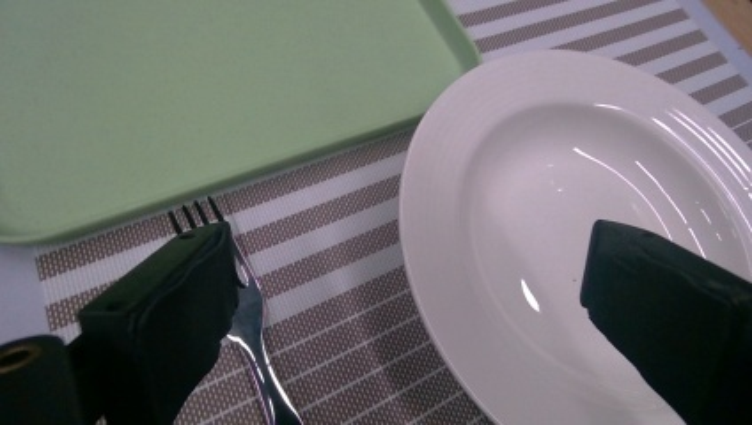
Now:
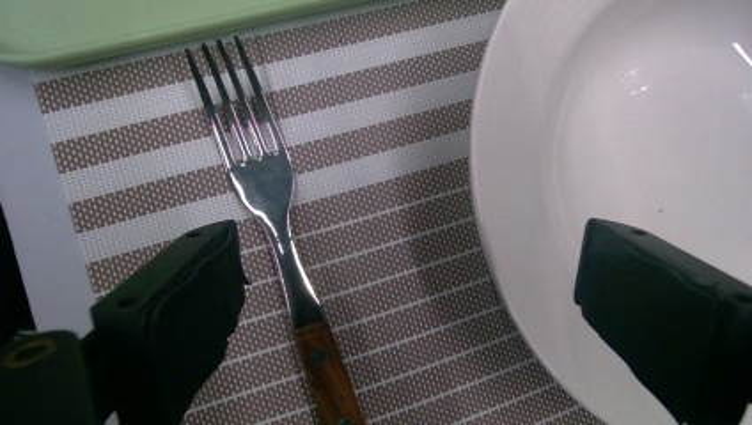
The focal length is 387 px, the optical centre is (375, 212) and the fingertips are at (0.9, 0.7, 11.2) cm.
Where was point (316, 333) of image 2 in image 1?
out of view
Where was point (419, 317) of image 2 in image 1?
[392, 414]
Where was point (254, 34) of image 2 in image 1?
[223, 192]
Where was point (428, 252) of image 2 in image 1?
[390, 349]
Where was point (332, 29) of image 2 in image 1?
[285, 180]
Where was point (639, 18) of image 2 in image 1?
[507, 144]
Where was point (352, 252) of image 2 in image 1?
[322, 361]
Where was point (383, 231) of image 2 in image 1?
[348, 336]
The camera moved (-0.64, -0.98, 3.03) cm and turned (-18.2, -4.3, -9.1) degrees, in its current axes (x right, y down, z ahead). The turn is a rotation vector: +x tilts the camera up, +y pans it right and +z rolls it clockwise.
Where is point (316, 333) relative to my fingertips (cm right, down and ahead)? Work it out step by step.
Match in image 1: out of view, so can't triangulate
Estimated depth ≈ 14.3 cm
Right of the camera = (x - centre x) × depth / focal length = (316 - 375) × 14.3 / 387 = -2.2 cm
Down from the camera = (y - centre y) × depth / focal length = (333 - 212) × 14.3 / 387 = 4.5 cm
From the fingertips = (right, down, depth) - fingertips = (-2.2, 4.5, 14.3) - (0.9, 0.7, 11.2) = (-3.1, 3.8, 3.1) cm
Between the fingers? no
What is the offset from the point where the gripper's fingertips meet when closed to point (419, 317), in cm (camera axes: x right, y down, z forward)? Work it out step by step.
Match in image 1: (392, 414)
Lens distortion: small
Without the rotation = (392, 414) rotated by (18.2, 4.3, 9.1) degrees = (398, 279)
Parallax in y = 279 - 317 = -38 px
Pixels from centre = 279 - 212 = 67 px
Depth = (focal length × move down - pixels from centre × move ahead) / parallax = (387 × (-0.98) - 67 × 3.03) / (-38) = (-379.26 - 203.01) / (-38) = -582.27 / (-38) = 15.3 cm
Right of the camera = (x - centre x) × depth / focal length = (419 - 375) × 15.3 / 387 = 1.7 cm
Down from the camera = (y - centre y) × depth / focal length = (317 - 212) × 15.3 / 387 = 4.2 cm
From the fingertips = (right, down, depth) - fingertips = (1.7, 4.2, 15.3) - (0.9, 0.7, 11.2) = (0.8, 3.5, 4.1) cm
Between the fingers? no
